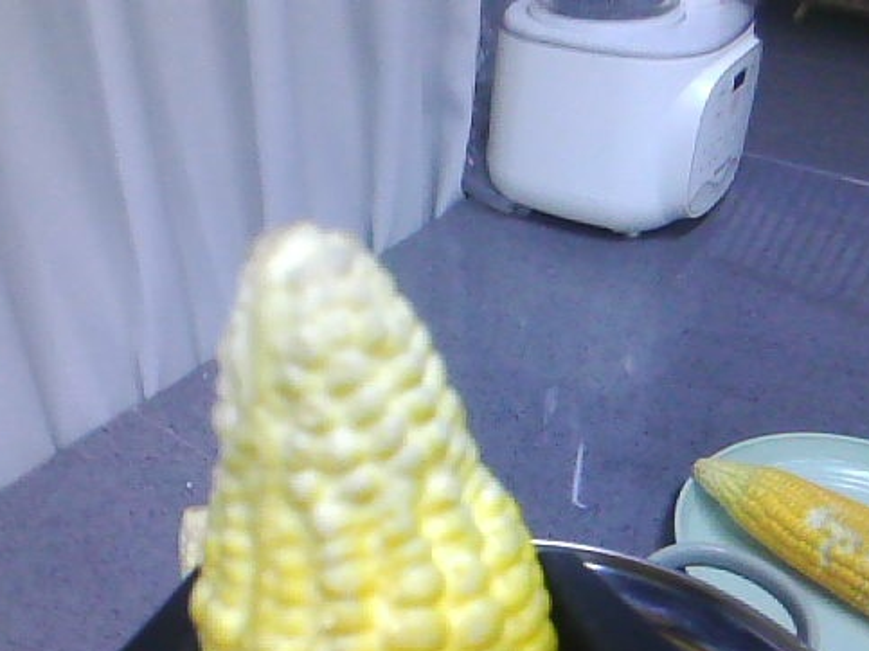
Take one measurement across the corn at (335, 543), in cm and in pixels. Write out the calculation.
Physical size ~ 3.5 cm
Endpoints: (207, 543), (531, 543)
Size in the image = 531 - 207 = 324 px
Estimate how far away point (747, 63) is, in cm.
78.3
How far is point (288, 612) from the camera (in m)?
0.087
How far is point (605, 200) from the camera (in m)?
0.786
